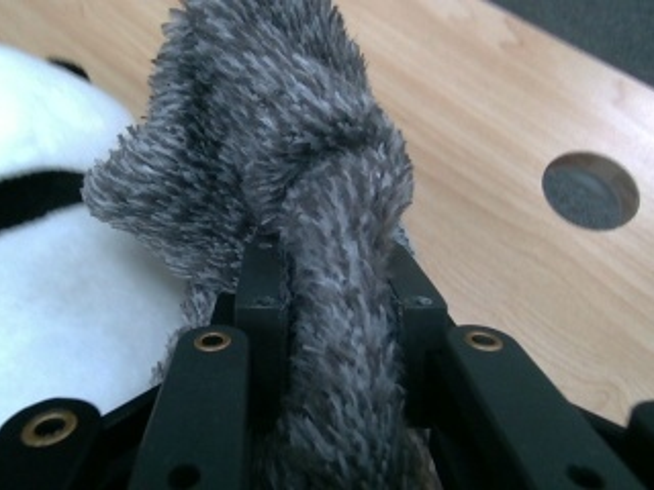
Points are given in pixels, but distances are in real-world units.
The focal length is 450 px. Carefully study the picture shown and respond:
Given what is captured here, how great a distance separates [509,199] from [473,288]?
58mm

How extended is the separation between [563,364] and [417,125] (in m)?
0.150

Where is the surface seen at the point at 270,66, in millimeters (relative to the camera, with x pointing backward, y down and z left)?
(-88, -36, 11)

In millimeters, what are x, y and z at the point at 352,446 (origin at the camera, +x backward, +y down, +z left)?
(-69, 31, -4)

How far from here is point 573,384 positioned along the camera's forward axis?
21.8cm

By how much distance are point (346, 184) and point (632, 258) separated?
222 millimetres

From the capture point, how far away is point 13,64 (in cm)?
16.5

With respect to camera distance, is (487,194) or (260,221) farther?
(487,194)

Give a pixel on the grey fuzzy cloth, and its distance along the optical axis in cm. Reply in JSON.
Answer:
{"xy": [283, 154], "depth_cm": 8.7}

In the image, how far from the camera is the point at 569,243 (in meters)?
0.246

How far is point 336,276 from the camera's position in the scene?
77 millimetres

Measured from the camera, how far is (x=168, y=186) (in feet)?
0.305

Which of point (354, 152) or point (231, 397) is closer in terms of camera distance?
point (231, 397)

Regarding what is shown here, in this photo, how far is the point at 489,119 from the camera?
0.903 feet

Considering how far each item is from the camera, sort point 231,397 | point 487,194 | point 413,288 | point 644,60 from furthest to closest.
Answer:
point 644,60, point 487,194, point 413,288, point 231,397

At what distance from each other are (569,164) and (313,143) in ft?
0.753

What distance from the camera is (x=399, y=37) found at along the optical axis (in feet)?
0.982

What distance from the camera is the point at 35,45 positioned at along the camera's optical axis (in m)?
0.295
